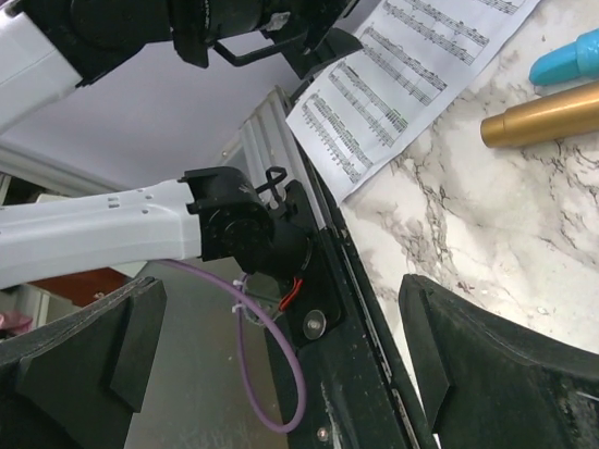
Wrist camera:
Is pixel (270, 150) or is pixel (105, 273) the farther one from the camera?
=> Pixel (105, 273).
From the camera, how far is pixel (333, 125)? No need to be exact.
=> 52 cm.
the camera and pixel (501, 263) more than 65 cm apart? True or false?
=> False.
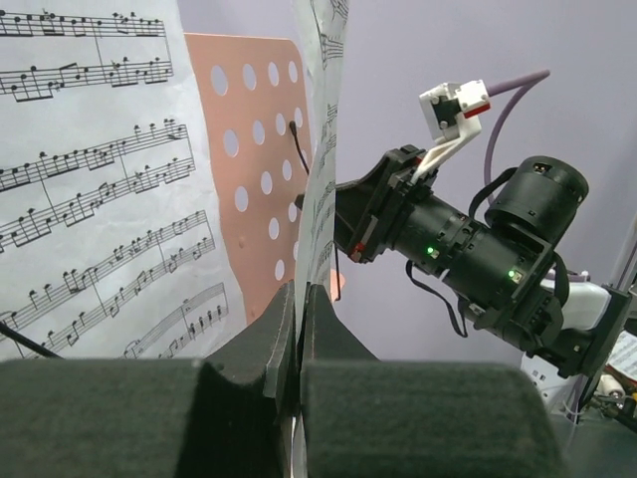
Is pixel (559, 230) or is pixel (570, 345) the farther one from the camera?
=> Pixel (570, 345).
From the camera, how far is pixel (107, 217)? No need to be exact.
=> 19 cm.
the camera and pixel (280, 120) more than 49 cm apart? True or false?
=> False.
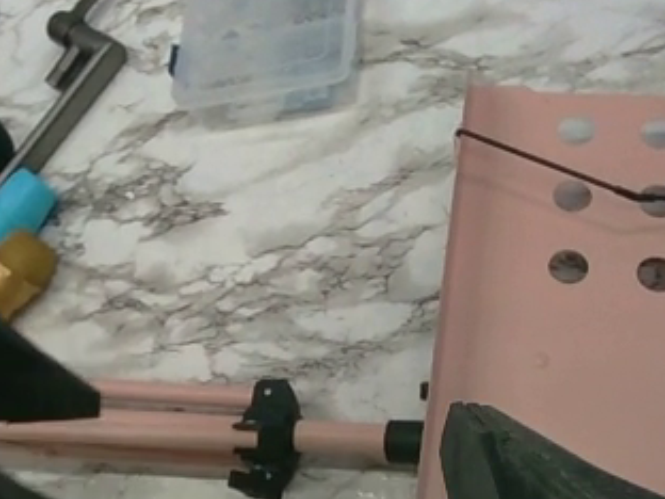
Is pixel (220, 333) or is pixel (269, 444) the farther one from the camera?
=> Pixel (220, 333).
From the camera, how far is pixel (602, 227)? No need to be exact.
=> 46 cm.
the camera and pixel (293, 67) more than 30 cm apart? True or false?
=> True.
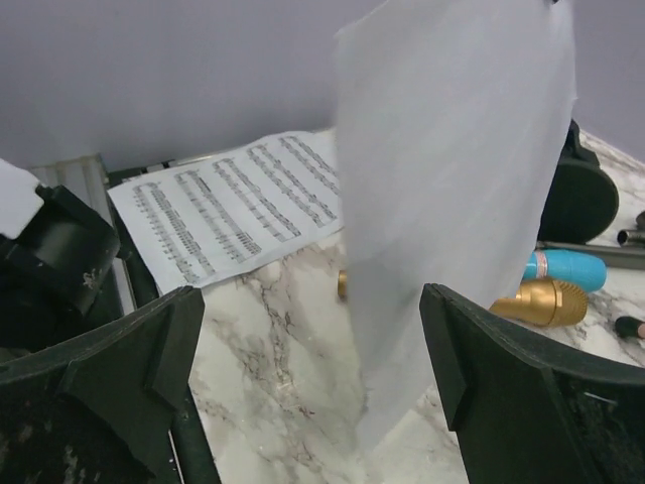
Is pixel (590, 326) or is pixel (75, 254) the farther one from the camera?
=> Pixel (590, 326).
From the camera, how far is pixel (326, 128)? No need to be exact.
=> 65 cm.
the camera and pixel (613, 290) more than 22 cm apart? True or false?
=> True.
